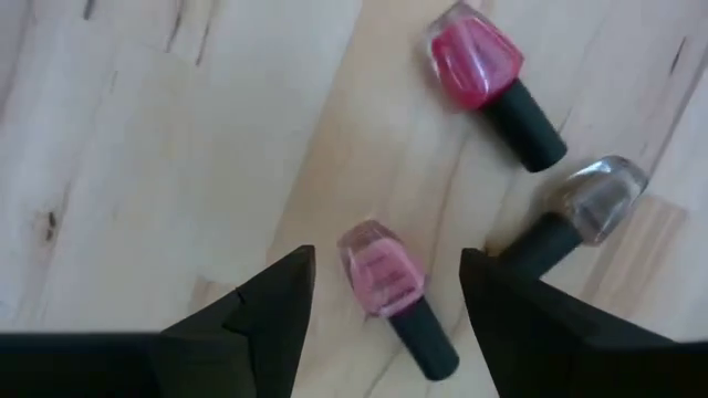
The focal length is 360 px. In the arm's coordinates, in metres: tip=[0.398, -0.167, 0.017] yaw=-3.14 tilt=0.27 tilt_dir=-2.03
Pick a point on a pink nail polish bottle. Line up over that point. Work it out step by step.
Pink nail polish bottle: pixel (384, 272)
Where the gripper would land: (374, 243)
Offset right in the picture: about 0.003 m
Offset up in the picture: about -0.010 m
Picture right, in the arm's axes = (cos(yaw), sin(yaw)) = (cos(-3.14), sin(-3.14)) = (-1.000, -0.002)
Picture up, in the arm's axes = (-sin(yaw), cos(yaw)) = (0.002, -1.000)
Move = offset right * picture right + offset up * picture up = 0.003 * (-1.000, -0.002) + (-0.010) * (0.002, -1.000) = (-0.003, 0.010) m
Target = tip + move = (0.398, -0.167) + (-0.003, 0.010) = (0.395, -0.157) m
Length of the move = sqrt((-0.003)^2 + 0.010^2) = 0.010 m
Already lined up (within 0.02 m)? 0.010 < 0.02, so yes
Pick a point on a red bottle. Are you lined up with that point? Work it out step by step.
Red bottle: pixel (476, 56)
Where the gripper would land: (374, 243)
Offset right in the picture: about 0.033 m
Offset up in the picture: about 0.066 m
Picture right, in the arm's axes = (cos(yaw), sin(yaw)) = (cos(-3.14), sin(-3.14)) = (-1.000, -0.002)
Picture up, in the arm's axes = (-sin(yaw), cos(yaw)) = (0.002, -1.000)
Move = offset right * picture right + offset up * picture up = 0.033 * (-1.000, -0.002) + 0.066 * (0.002, -1.000) = (-0.033, -0.066) m
Target = tip + move = (0.398, -0.167) + (-0.033, -0.066) = (0.365, -0.233) m
Length of the move = sqrt((-0.033)^2 + (-0.066)^2) = 0.074 m
Lined up (within 0.02 m)? 0.074 >= 0.02, so no
